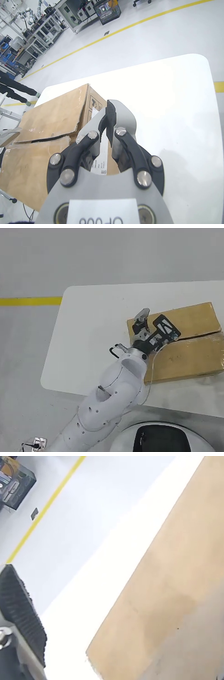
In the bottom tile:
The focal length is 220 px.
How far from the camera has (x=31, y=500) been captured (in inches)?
99.41

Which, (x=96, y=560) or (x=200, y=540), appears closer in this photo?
(x=200, y=540)

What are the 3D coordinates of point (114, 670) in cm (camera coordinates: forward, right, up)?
(20.4, 0.2, -9.6)

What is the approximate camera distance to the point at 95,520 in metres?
1.657

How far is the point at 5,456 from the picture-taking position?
246.5cm

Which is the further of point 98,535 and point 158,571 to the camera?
point 98,535

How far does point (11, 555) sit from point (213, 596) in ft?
8.360

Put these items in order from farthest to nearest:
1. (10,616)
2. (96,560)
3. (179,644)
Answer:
(96,560) → (179,644) → (10,616)

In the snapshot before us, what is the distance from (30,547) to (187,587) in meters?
2.198

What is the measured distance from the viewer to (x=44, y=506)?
2.275 m

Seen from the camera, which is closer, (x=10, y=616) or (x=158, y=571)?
(x=10, y=616)

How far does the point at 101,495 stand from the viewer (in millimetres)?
1698

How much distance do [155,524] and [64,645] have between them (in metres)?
0.337

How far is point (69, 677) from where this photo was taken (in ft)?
1.538

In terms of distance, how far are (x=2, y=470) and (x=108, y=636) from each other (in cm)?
280.1

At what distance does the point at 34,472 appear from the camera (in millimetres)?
2748

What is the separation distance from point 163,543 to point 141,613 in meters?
0.070

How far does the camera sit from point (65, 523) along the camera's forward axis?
6.277 ft

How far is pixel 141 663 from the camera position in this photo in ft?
0.614

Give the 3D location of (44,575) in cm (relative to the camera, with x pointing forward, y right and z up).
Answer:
(188.5, -56.1, -6.0)

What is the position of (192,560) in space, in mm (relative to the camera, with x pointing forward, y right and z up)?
(183, 69, 7)

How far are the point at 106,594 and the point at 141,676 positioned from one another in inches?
11.48

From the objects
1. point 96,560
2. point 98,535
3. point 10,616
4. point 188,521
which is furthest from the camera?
point 98,535
